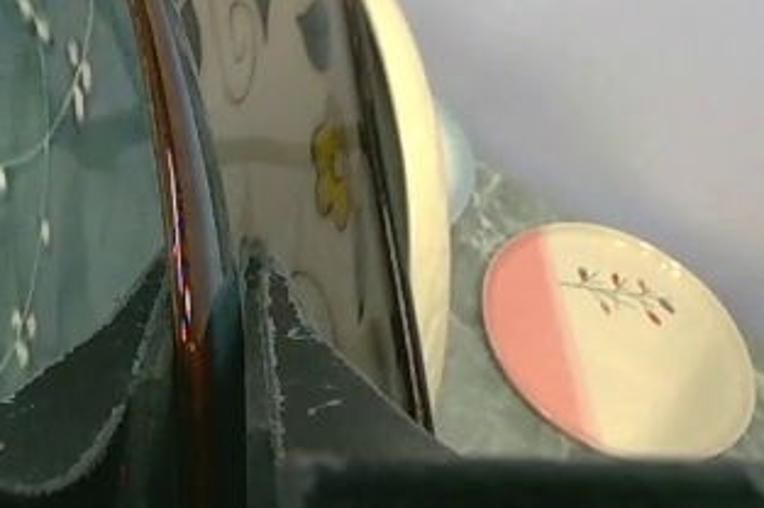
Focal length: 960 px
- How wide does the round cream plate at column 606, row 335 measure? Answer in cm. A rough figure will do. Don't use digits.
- Twenty-one centimetres.
